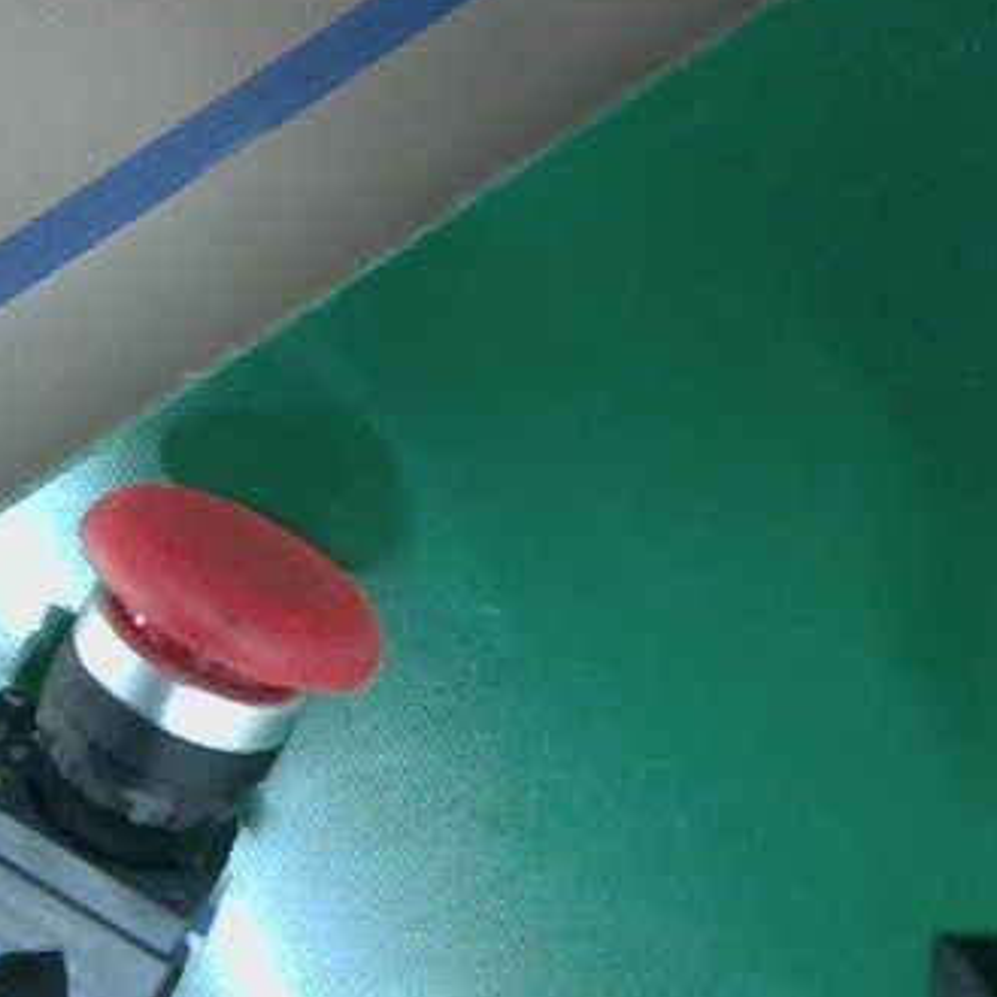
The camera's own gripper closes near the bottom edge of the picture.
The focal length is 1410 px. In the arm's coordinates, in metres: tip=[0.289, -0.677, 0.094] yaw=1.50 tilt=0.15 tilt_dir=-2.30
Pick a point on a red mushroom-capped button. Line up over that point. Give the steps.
Red mushroom-capped button: at (207, 577)
Where the gripper would land: (501, 895)
Offset right in the image ≈ -0.032 m
Offset up in the image ≈ 0.045 m
Image right, in the arm's axes = (cos(yaw), sin(yaw)) = (cos(1.50), sin(1.50)) = (0.071, 0.997)
Image up, in the arm's axes = (-sin(yaw), cos(yaw)) = (-0.997, 0.071)
Move = offset right × image right + offset up × image up = -0.032 × (0.071, 0.997) + 0.045 × (-0.997, 0.071) = (-0.047, -0.029) m
New position = tip + move = (0.289, -0.677) + (-0.047, -0.029) = (0.242, -0.706) m
Distance to move = √((-0.047)² + (-0.029)²) = 0.055 m
Lined up to begin with (within 0.02 m)? 0.055 ≥ 0.02, so no
